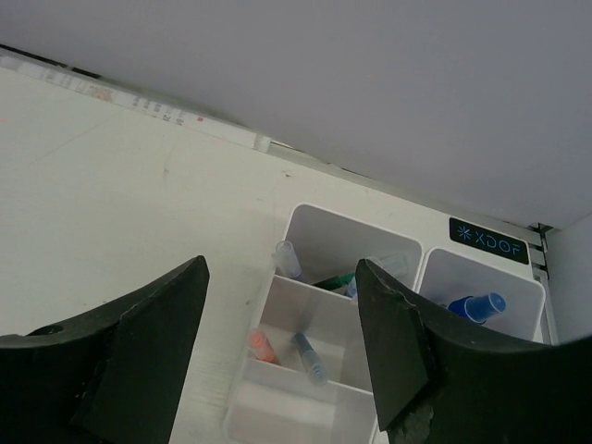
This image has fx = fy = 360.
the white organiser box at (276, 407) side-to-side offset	0.4 in to the left.
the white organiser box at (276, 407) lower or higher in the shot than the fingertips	Lower.
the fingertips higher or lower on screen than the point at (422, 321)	Higher.
